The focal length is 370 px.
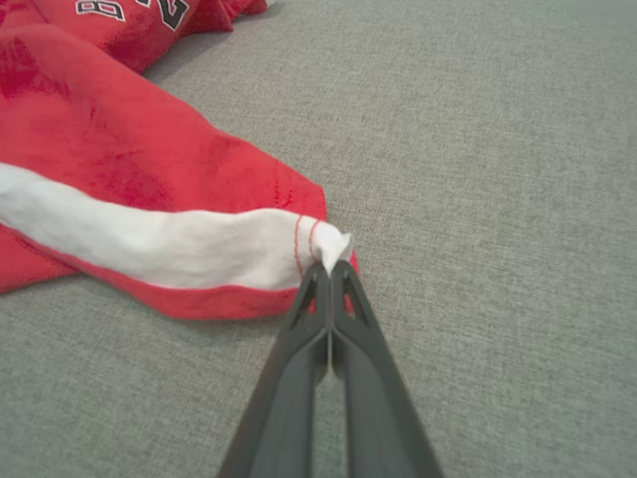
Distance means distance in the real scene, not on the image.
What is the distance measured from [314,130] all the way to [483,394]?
13.3 centimetres

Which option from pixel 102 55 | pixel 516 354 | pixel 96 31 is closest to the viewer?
pixel 516 354

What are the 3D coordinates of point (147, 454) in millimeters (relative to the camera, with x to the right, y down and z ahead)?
(-55, 69, 116)

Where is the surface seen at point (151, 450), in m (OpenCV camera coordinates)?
(-0.054, 0.068, 0.116)

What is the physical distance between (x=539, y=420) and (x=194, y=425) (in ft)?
0.35

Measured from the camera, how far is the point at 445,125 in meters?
0.18

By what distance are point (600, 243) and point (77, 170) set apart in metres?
0.21

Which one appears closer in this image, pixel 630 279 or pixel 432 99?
pixel 630 279

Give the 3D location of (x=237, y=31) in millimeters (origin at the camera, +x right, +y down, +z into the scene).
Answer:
(-55, -140, 249)

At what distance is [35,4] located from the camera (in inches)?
8.75

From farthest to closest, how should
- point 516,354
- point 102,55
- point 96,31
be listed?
point 96,31 → point 102,55 → point 516,354

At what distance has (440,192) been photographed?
154mm

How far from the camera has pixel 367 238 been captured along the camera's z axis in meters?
0.14

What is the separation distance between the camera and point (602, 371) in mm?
113

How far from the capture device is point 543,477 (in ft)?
0.33

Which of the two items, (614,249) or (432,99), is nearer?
(614,249)

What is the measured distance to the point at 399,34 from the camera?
9.03 inches

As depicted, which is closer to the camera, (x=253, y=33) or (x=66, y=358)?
(x=66, y=358)

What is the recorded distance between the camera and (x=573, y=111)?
17.6cm

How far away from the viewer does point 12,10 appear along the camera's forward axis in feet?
0.76

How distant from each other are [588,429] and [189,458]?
121mm

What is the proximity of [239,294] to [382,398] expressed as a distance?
0.06m

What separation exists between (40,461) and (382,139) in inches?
7.18
